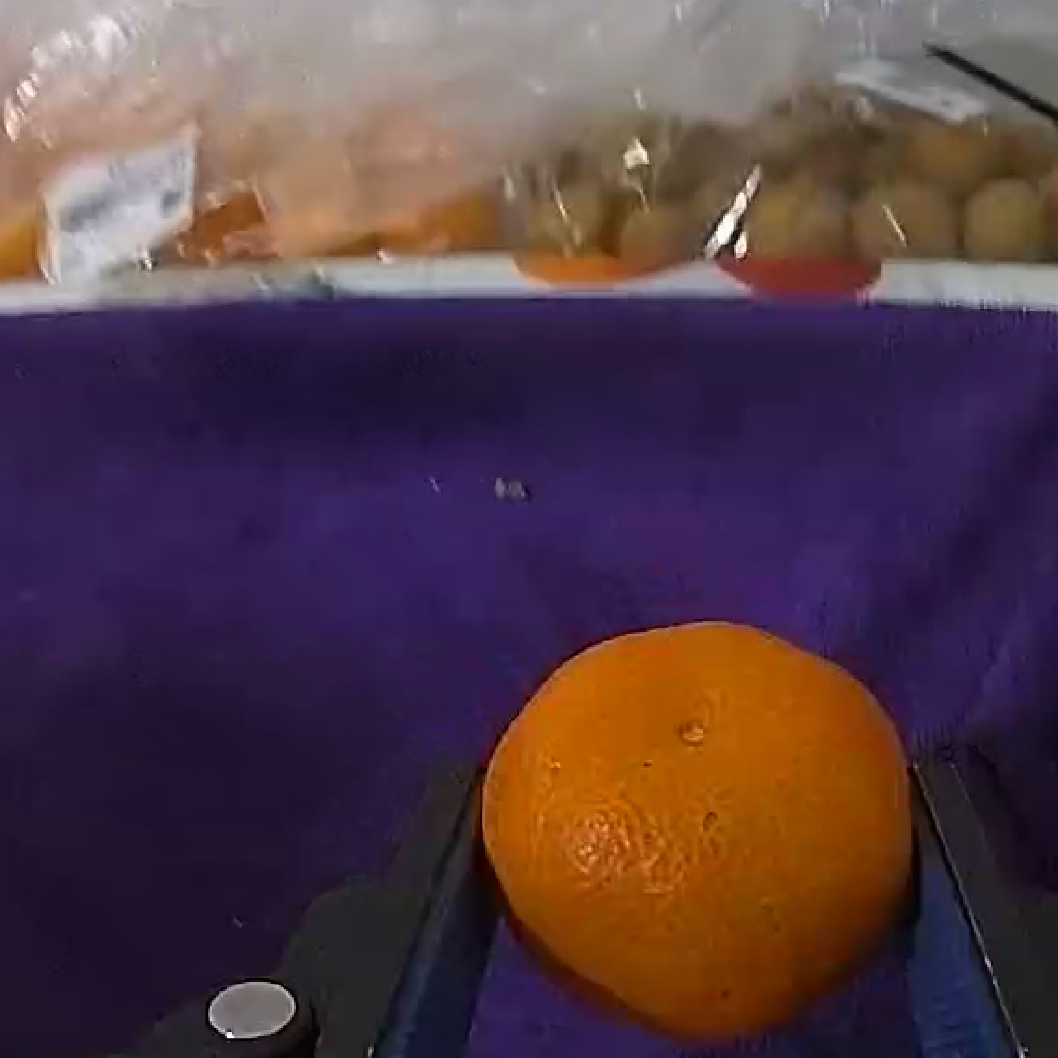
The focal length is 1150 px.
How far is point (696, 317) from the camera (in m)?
0.22
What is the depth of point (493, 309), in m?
0.23
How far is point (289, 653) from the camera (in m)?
0.21
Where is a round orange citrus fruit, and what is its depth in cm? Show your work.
Pixel: (698, 800)
Edge pixels: (534, 697), (870, 949)
Size in pixels = sqrt((870 - 534)^2 + (949 - 697)^2) = 420 px
Actual size ≈ 4.0 cm
Depth = focal length * actual size / size in pixels = 1150 * 4.0 / 420 = 11.0 cm
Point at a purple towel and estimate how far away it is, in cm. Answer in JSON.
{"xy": [99, 633], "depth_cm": 21.1}
